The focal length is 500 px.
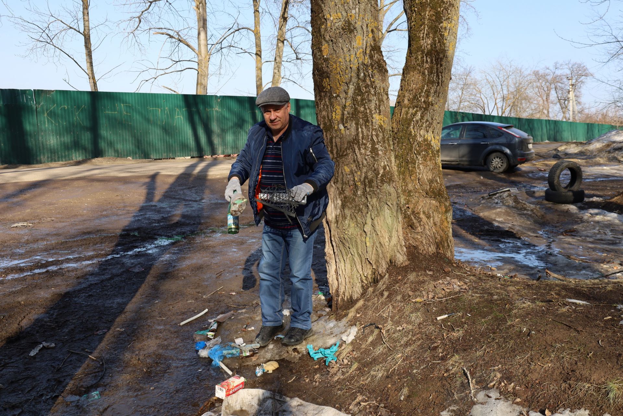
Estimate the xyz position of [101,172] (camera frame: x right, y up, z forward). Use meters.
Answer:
(-5.63, 0.94, 13.31)

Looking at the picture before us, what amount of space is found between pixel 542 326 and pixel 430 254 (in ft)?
4.52

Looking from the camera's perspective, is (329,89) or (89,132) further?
(89,132)

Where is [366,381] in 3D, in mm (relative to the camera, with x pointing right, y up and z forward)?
(343, -1081, 3098)

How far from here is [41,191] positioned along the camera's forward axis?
10.5 metres

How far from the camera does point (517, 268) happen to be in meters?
5.73

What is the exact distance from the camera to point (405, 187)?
4551 millimetres

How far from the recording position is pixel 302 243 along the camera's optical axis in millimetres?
3607

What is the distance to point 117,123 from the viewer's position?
18.0 metres

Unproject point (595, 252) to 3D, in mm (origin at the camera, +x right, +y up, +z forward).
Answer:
(3752, -581, 6566)

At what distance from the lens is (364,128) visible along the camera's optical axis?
3.81 m

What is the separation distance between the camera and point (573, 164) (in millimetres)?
10117

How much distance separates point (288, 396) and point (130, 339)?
1615mm

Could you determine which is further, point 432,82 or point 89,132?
point 89,132

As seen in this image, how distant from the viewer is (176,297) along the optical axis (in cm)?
505

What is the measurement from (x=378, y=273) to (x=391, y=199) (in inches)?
23.3

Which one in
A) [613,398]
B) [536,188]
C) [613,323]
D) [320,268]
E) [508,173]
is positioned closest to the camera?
[613,398]

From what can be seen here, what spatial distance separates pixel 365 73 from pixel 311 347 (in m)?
2.11

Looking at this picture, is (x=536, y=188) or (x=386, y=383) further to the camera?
(x=536, y=188)

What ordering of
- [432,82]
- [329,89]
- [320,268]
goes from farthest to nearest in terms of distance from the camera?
[320,268], [432,82], [329,89]

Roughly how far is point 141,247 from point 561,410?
5843mm

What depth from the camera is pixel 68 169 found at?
13750 mm

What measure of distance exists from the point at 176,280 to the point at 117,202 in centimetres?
504
